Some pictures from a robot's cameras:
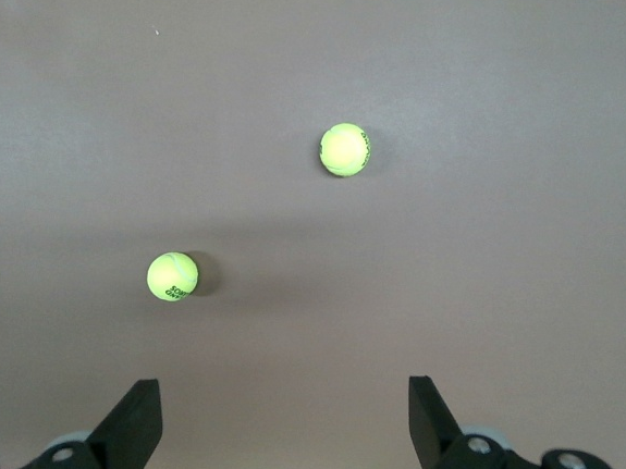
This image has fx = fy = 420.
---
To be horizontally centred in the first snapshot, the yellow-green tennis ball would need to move right.
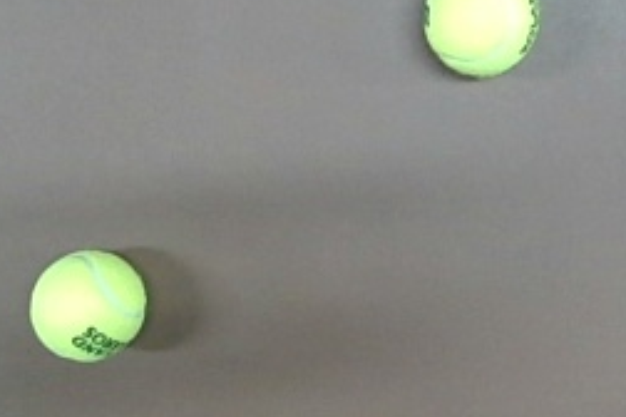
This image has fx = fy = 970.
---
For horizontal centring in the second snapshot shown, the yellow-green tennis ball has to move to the right.
